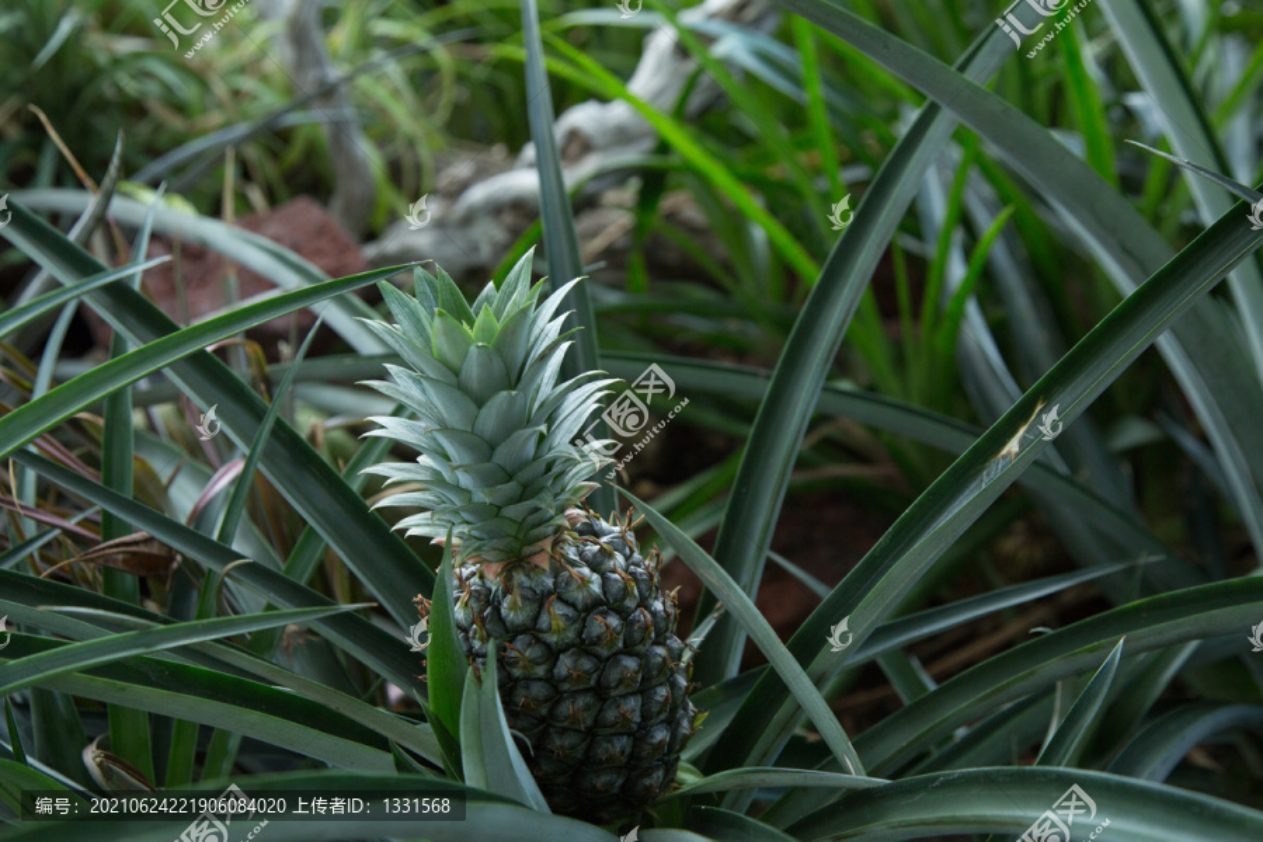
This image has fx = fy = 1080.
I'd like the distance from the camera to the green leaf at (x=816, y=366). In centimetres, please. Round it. The camera is 58cm from the green leaf at (x=816, y=366).
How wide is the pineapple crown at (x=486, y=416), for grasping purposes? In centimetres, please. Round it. Just about 10cm.
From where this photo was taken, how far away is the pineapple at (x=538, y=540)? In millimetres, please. Somewhere near 492mm.
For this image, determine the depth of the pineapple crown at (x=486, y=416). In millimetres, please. The camera is 461mm from the pineapple crown at (x=486, y=416).
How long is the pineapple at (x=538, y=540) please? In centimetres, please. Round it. I make the pineapple at (x=538, y=540) about 26cm.
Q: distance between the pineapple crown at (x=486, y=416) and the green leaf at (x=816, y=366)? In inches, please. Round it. Straight line: 8in.
